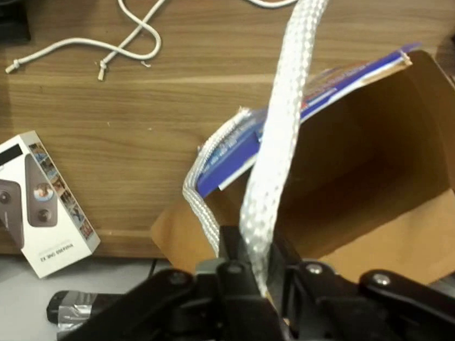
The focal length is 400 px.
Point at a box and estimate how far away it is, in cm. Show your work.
Location: (17, 175)
Endpoints: (4, 223), (67, 186)
Apparent size = sqrt((67 - 4)**2 + (223 - 186)**2) = 73 px
Actual size ~ 12.1 cm
Distance = focal length * actual size / apparent size = 400 * 12.1 / 73 = 66.3 cm
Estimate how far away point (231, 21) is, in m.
0.617
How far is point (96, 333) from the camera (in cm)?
9.6
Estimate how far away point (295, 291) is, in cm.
12.4
